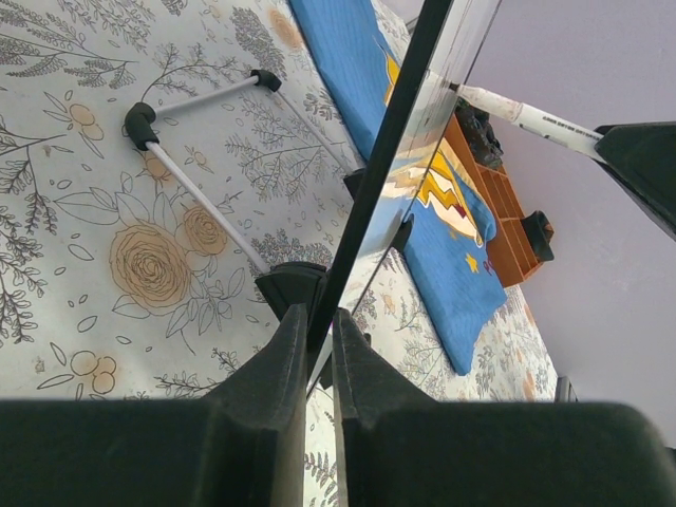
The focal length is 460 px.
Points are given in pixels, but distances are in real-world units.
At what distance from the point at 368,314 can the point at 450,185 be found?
12.37 inches

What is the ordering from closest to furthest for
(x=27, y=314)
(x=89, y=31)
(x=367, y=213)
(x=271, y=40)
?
(x=367, y=213)
(x=27, y=314)
(x=89, y=31)
(x=271, y=40)

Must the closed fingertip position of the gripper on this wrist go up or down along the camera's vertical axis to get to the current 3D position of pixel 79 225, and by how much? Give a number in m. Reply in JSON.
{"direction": "up", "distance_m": 0.031}

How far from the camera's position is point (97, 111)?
20.2cm

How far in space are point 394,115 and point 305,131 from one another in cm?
26.4

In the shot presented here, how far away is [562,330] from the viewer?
0.859 metres

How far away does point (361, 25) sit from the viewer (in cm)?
53.7

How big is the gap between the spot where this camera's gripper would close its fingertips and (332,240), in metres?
0.185

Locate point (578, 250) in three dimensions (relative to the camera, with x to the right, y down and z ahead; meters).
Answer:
(0.436, -0.005, 0.828)

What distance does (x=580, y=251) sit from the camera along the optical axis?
828 mm

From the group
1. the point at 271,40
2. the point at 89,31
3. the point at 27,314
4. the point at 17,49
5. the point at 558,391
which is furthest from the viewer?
the point at 558,391

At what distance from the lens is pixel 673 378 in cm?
78.8

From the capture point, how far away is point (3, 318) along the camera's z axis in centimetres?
14.2

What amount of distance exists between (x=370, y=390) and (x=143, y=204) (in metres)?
0.163

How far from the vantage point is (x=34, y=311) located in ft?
0.493

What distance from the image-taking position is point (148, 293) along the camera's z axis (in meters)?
0.189

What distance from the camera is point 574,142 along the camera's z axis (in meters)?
0.202

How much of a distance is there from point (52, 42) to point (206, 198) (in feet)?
0.307

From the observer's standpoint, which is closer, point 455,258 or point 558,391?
point 455,258

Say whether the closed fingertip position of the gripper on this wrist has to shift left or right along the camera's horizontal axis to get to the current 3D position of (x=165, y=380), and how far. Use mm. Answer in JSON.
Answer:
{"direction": "left", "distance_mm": 65}

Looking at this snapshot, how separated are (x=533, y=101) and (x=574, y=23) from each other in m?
0.137

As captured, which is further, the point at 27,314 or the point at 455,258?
the point at 455,258

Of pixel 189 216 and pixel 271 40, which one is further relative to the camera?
pixel 271 40

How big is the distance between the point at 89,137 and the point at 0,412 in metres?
0.192

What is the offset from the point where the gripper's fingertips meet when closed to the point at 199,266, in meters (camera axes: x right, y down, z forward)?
(-0.062, -0.014, 0.069)

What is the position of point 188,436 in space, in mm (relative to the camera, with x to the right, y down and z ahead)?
(-10, 13, 31)

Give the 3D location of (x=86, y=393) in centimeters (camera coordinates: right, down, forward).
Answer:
(-8.7, 4.8, 15.4)
